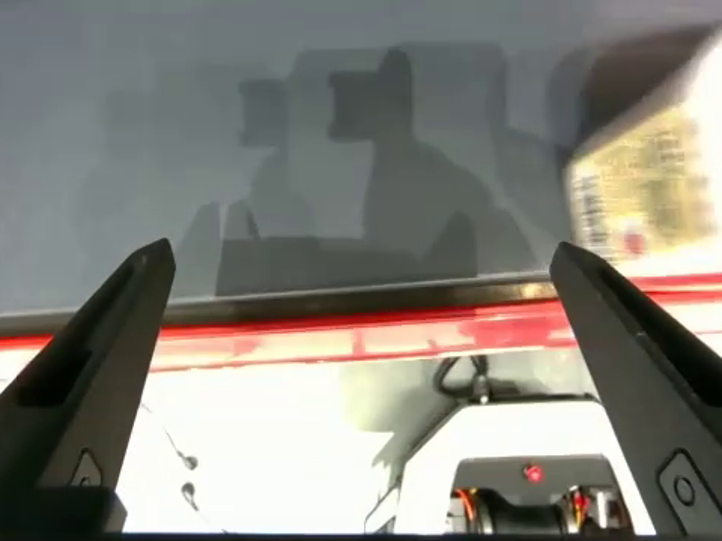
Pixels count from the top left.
Query: Less than 9 in from the camera: is that where the point at (312, 95) is? Write 1 for yes and 0 for no.
Result: 1
Query: Order the point at (409, 368) and the point at (26, 263) by distance to the camera: which is closest?
Result: The point at (26, 263) is the nearer one.
Query: how far is it the point at (527, 457) to the point at (312, 95)
In inches, please.
Result: 33.6 in or so.
Query: Tell me which of the point at (333, 414) and the point at (703, 454) is more distant from the lens.
Result: The point at (333, 414) lies farther out.
Query: Find the depth of the point at (609, 392). In inches, please.
Result: It's about 4.0 in away.
